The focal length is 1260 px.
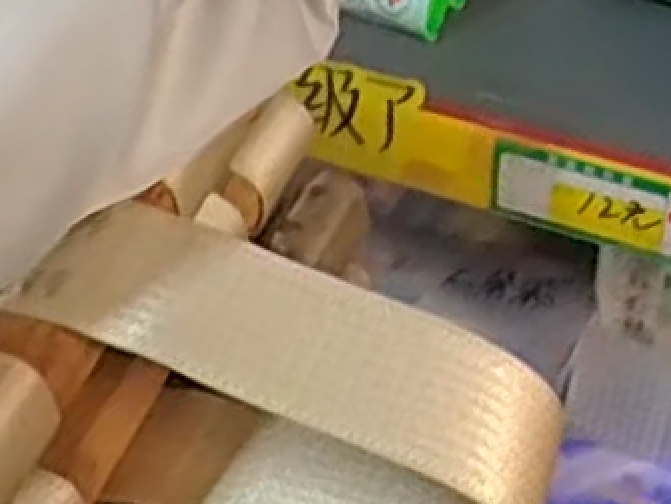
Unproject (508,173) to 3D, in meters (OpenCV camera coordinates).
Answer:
(0.070, -0.032, 0.505)

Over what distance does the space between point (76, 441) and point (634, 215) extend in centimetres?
23.2

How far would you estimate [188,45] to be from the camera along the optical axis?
0.35 meters

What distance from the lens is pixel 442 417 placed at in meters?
0.33

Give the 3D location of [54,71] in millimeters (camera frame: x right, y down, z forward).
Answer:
(-65, -42, 296)

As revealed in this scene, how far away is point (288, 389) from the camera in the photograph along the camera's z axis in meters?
0.33

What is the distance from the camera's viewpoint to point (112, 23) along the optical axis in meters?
0.30

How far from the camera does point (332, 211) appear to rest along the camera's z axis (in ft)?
1.57

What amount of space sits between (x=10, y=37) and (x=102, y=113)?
0.03 metres

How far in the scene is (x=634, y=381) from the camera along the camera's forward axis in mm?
605

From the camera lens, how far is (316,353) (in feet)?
1.10

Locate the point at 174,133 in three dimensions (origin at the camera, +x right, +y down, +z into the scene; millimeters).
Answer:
(-44, -33, 347)

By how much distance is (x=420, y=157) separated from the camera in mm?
520

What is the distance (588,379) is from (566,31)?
6.83 inches

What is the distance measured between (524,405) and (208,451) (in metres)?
0.11

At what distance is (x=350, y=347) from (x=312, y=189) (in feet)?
0.52

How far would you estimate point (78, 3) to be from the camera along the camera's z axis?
29.5 centimetres

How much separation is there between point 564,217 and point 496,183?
0.03m
